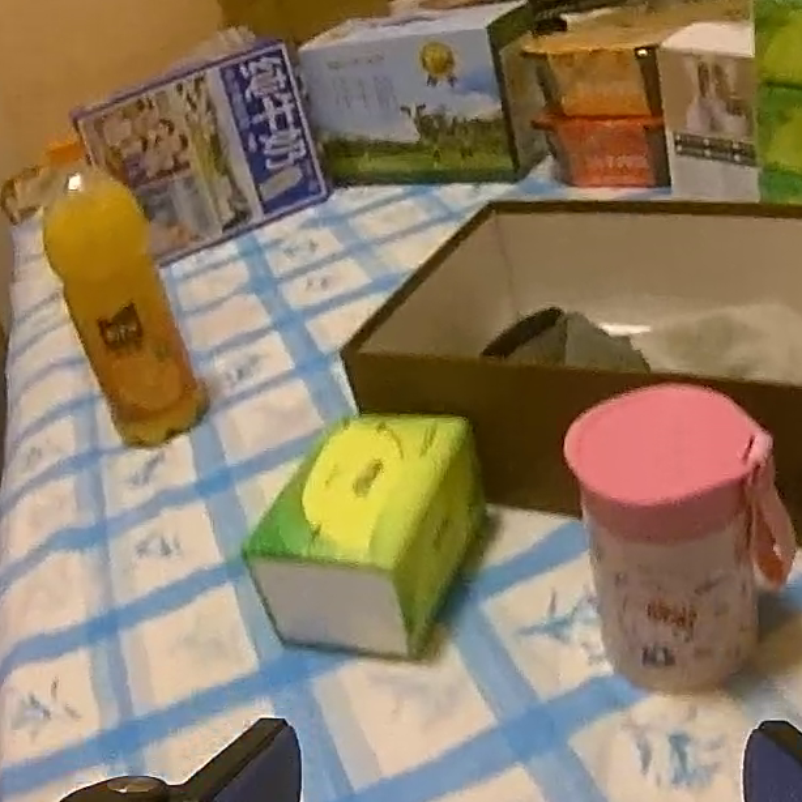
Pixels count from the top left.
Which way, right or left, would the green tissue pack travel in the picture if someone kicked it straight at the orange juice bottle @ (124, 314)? left
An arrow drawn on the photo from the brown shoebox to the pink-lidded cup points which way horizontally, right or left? right
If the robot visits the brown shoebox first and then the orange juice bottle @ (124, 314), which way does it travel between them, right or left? left
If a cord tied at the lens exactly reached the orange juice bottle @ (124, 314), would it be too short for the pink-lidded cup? no
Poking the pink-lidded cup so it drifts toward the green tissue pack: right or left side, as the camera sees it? right
